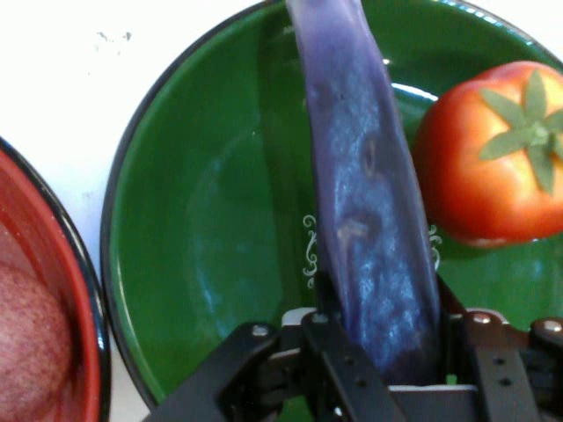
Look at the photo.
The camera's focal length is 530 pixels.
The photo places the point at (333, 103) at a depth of 6.9 inches.
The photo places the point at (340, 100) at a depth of 6.9 inches.
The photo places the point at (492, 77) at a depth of 8.0 inches.
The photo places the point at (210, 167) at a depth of 9.3 inches.
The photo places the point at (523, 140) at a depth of 7.5 inches.
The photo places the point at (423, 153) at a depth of 8.5 inches.
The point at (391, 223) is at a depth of 6.4 inches.
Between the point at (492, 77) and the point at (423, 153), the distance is 1.5 inches.
